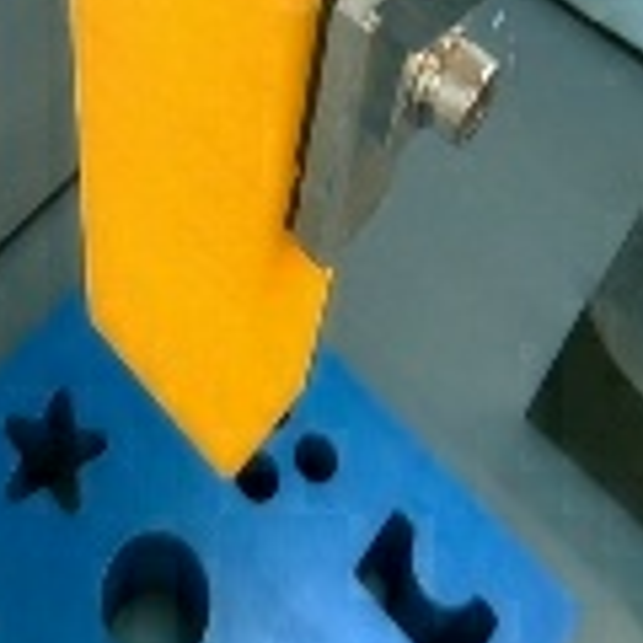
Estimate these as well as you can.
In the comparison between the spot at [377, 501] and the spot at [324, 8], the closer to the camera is the spot at [324, 8].
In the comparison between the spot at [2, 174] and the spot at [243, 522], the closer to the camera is the spot at [243, 522].
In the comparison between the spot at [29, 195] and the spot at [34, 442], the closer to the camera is the spot at [34, 442].
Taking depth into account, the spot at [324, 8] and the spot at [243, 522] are 258 mm apart.
